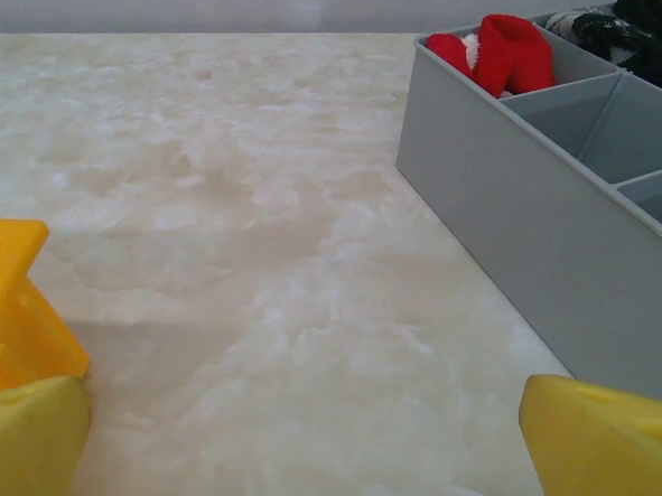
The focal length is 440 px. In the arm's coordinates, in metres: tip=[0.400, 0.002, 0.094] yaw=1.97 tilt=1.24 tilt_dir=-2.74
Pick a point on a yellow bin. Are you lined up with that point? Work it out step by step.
Yellow bin: pixel (8, 339)
Where the gripper would land if lowered straight down: below the image
Error right in the image ≈ -0.084 m
Error up in the image ≈ 0.025 m
Image right, in the arm's axes = (cos(yaw), sin(yaw)) = (cos(1.97), sin(1.97)) = (-0.389, 0.921)
Image up, in the arm's axes = (-sin(yaw), cos(yaw)) = (-0.921, -0.389)
Move = error right × image right + error up × image up = -0.084 × (-0.389, 0.921) + 0.025 × (-0.921, -0.389) = (0.010, -0.087) m
Goal = tip + move = (0.400, 0.002) + (0.010, -0.087) = (0.410, -0.085) m
Distance to move = √(0.010² + (-0.087)²) = 0.088 m
Lined up (within 0.02 m)? 0.088 ≥ 0.02, so no
